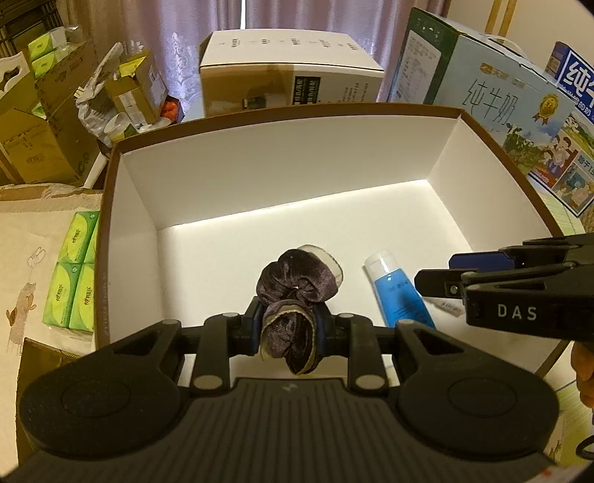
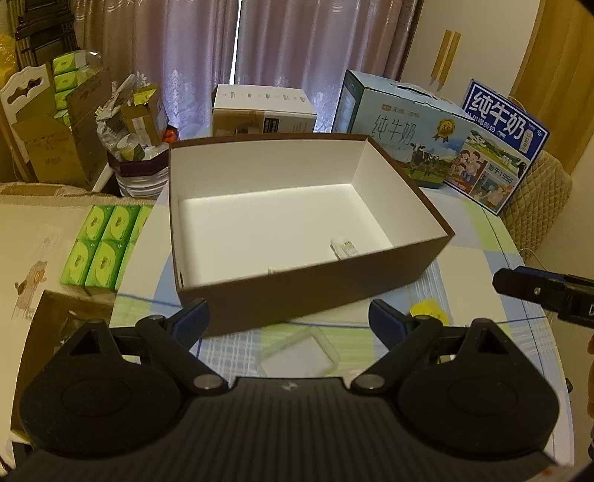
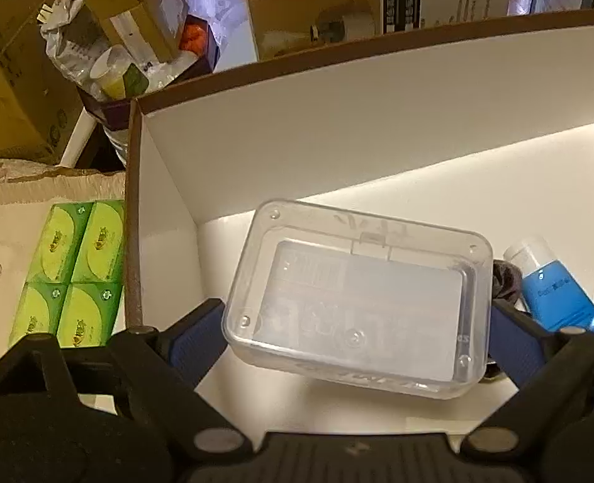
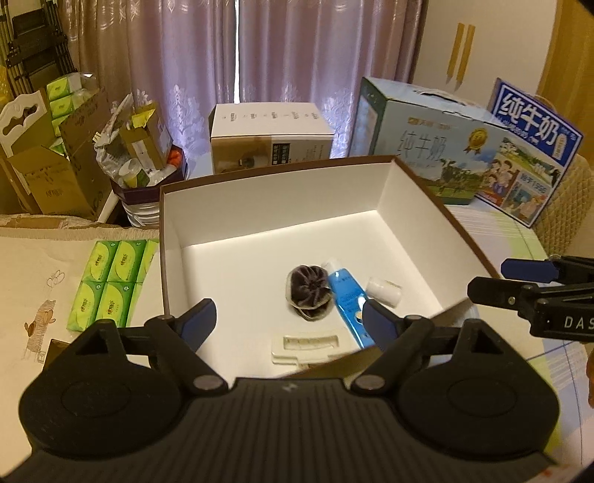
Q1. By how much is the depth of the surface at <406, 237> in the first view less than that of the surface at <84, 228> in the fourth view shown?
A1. 47.0 cm

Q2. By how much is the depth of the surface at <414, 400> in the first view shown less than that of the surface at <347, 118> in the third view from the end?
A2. 44.2 cm

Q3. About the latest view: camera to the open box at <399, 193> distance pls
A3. 40.6 cm

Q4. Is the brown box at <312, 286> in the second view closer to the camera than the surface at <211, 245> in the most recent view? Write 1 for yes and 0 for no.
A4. 1

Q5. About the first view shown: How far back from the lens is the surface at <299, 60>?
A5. 22.4 cm

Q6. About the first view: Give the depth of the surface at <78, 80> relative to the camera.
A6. 58.7 cm

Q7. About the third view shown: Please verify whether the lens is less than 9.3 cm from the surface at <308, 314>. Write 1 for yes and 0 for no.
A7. 0

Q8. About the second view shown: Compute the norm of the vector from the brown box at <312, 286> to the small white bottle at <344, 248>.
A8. 14.3 cm

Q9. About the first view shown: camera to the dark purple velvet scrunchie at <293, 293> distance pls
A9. 13.6 cm

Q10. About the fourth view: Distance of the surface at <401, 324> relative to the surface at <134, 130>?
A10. 92.8 cm

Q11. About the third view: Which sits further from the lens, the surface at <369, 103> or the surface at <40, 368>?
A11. the surface at <369, 103>

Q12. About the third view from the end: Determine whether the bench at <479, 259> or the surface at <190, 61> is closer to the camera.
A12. the bench at <479, 259>

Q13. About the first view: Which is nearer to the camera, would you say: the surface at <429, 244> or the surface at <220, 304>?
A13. the surface at <220, 304>

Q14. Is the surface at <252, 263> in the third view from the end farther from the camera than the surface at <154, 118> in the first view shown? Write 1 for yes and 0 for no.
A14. 0

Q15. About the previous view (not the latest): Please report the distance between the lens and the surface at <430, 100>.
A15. 27.3 cm

